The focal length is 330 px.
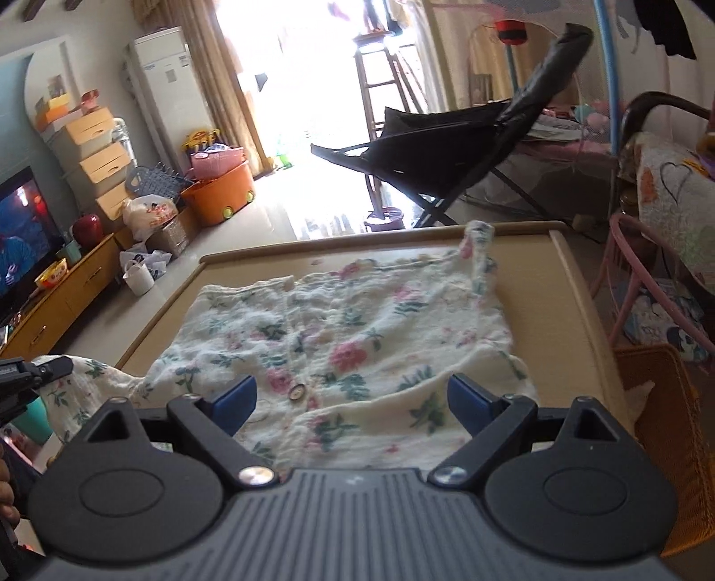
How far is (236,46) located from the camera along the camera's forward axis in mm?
2332

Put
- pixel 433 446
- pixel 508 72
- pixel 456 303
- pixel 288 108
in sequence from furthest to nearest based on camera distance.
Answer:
pixel 288 108 > pixel 508 72 > pixel 456 303 > pixel 433 446

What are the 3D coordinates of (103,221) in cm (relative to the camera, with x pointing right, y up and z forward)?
(-170.8, 53.0, 176.4)

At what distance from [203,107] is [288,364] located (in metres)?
3.09

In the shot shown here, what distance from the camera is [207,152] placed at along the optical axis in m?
1.96

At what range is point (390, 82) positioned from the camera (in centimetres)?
159.4

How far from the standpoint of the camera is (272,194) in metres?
2.36

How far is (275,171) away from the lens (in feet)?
9.64

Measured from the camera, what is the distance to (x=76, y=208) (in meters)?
1.74

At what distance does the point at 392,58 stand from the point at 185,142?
1.90m

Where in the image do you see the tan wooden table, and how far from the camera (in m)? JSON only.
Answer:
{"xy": [576, 286], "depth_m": 0.247}

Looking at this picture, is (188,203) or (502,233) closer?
(502,233)

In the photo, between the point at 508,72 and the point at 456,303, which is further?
the point at 508,72

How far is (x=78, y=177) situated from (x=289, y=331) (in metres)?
2.37

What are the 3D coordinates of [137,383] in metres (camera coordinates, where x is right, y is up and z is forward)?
(-0.214, -0.083, 0.274)

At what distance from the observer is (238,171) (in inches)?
86.09

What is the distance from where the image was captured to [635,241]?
0.73m

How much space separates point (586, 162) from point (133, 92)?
336.0 centimetres
